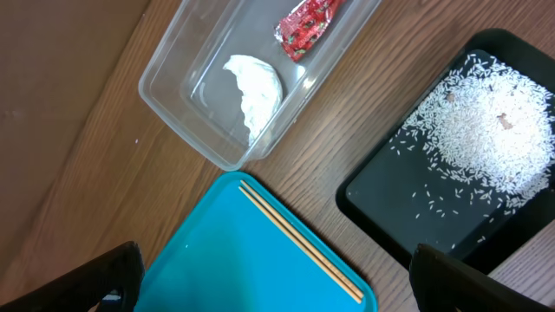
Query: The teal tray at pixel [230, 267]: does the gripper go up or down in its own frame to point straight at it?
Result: Move down.
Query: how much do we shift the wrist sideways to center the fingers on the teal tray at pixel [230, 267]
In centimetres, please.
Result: Estimate: 7.5 centimetres left.
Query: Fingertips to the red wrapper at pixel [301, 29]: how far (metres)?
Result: I'd put it at 0.352 metres.
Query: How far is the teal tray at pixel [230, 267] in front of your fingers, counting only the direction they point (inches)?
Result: Looks like 10.5 inches.
